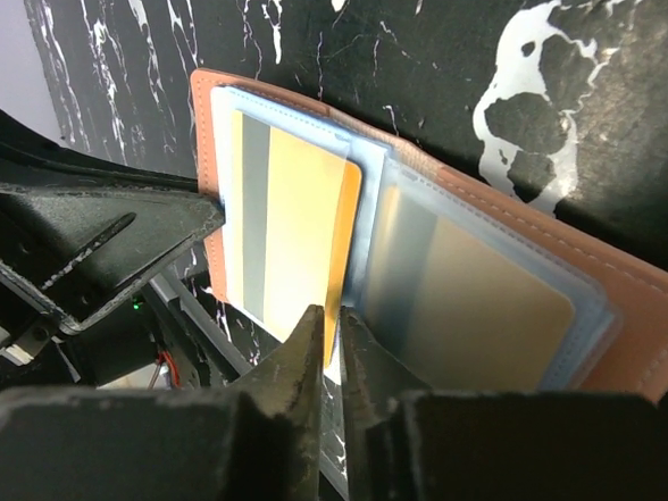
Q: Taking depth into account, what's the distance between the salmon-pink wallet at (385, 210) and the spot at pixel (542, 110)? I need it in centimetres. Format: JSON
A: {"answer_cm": 4.6}
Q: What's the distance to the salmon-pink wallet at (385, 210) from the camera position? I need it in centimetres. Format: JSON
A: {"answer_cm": 12.0}
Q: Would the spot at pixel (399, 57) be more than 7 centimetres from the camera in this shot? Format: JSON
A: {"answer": true}
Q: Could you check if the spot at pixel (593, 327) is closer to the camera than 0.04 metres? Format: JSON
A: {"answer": false}
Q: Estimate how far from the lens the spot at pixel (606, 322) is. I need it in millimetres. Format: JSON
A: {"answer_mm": 83}
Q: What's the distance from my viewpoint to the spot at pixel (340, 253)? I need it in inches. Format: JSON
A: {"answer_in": 5.4}
